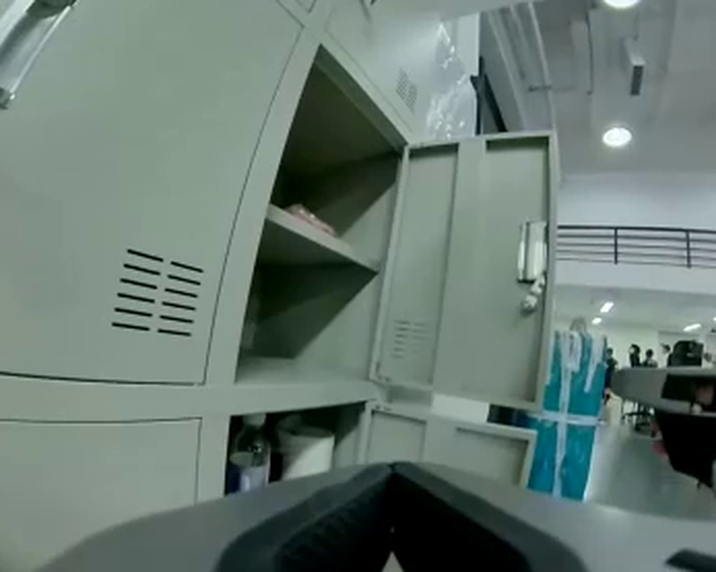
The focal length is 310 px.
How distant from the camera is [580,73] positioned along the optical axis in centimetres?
352.2

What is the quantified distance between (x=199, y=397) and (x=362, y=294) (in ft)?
1.199

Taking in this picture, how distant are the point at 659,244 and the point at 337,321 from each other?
22.634 ft

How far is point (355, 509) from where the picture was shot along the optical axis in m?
0.079

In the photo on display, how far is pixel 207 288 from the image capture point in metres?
0.264

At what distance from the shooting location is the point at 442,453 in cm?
40.1

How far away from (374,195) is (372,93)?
0.198m

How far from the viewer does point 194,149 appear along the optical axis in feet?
0.812

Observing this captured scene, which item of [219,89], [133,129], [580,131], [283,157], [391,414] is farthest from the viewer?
[580,131]

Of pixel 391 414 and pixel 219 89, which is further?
pixel 391 414

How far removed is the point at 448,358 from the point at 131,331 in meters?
0.380

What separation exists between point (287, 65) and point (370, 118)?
7.58 inches

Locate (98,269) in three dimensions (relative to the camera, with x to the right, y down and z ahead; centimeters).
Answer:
(-18.8, -1.5, 19.2)

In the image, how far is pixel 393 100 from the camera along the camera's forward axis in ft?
1.611

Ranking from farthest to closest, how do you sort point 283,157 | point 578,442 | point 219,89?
point 578,442 → point 283,157 → point 219,89

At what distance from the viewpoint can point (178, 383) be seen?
0.241 meters

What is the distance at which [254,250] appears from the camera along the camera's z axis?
0.992ft

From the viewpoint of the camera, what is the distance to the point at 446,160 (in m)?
0.502

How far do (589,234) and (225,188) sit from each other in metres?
6.810

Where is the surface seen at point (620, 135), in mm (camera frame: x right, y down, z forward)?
(4601, -2837, 4218)

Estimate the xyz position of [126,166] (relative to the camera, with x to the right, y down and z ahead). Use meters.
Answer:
(-0.176, -0.093, 0.204)

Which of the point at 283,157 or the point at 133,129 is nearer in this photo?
the point at 133,129

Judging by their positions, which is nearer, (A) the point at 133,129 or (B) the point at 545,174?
(A) the point at 133,129
